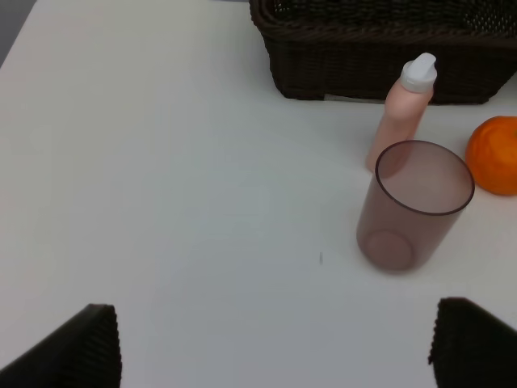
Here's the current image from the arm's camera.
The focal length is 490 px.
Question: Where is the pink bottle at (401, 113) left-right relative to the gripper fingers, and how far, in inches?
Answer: 4.5in to the right, more or less.

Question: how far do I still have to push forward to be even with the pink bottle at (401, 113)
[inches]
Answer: Something like 11.9in.

